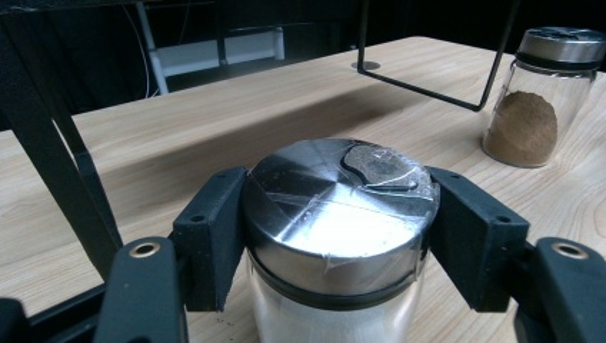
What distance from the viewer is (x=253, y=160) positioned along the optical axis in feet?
0.845

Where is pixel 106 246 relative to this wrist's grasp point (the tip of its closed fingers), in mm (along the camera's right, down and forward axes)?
(-93, 24, 17)

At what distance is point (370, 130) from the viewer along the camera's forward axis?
0.294 metres

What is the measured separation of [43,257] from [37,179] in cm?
9.4

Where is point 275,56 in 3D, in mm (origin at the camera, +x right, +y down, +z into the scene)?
(-129, -534, 1431)

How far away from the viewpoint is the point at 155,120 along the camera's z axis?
12.60 inches

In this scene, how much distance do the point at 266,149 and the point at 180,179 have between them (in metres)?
0.075

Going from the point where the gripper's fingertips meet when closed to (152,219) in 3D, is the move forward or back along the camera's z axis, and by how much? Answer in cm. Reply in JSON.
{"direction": "forward", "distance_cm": 9.0}

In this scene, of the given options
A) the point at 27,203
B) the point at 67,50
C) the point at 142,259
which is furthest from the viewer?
the point at 67,50

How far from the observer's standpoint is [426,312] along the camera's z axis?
0.154 metres

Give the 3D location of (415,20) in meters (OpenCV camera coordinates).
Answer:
(0.539, -0.728, 1.484)

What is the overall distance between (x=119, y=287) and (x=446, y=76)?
1.445 ft

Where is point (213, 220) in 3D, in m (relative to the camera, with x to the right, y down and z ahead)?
(-0.020, 0.011, 0.068)

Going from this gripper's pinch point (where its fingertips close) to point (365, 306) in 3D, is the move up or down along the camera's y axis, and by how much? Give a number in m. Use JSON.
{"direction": "down", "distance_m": 0.024}

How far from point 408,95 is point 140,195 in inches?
11.67

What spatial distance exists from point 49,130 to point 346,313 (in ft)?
0.354

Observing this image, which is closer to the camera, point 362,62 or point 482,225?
point 482,225

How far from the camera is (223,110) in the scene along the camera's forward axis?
1.105 feet

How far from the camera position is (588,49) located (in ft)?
0.611

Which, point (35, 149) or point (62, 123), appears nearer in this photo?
point (35, 149)

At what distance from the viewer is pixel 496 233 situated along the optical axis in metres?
0.066

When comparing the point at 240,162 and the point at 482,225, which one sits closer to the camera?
the point at 482,225

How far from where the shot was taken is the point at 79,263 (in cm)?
17.5

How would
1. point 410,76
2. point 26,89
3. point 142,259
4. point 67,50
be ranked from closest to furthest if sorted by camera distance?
point 142,259 < point 26,89 < point 410,76 < point 67,50

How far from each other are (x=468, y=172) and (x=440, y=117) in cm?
9.3

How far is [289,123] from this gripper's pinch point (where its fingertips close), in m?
0.205

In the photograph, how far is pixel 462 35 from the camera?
1311mm
